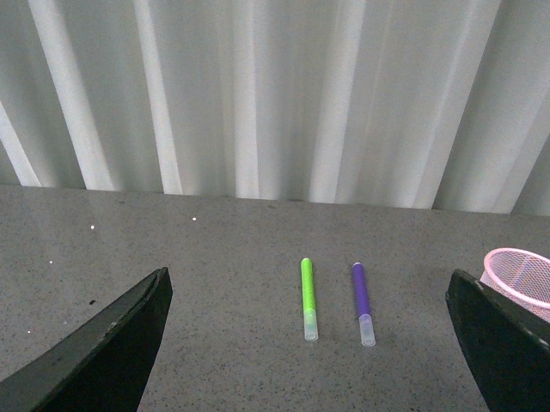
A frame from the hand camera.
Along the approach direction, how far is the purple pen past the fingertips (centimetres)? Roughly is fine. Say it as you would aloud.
twenty-four centimetres
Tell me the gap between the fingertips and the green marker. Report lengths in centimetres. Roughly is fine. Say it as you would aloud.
thirty-six centimetres
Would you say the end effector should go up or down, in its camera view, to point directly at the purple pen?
down
